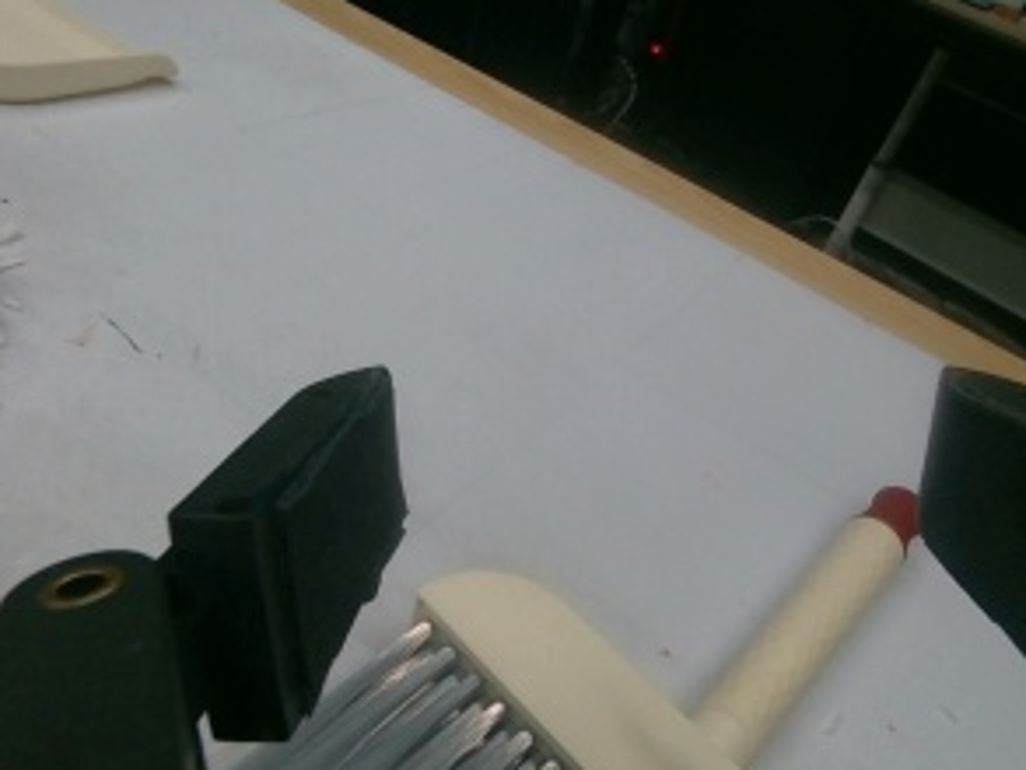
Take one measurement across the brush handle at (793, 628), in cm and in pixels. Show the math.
Physical size ≈ 2.1 cm
Edges: (775, 614), (828, 655)
Apparent size = √((828 − 775)² + (655 − 614)²) = 67 px
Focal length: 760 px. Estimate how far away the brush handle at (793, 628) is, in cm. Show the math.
Depth = focal length × physical size ÷ apparent size = 760 × 2.1 ÷ 67 = 23.8 cm
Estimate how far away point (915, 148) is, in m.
1.54
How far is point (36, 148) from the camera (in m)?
0.33
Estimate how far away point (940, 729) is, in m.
0.24
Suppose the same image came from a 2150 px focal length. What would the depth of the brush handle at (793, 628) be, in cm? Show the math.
Depth = focal length × physical size ÷ apparent size = 2150 × 2.1 ÷ 67 = 67.4 cm
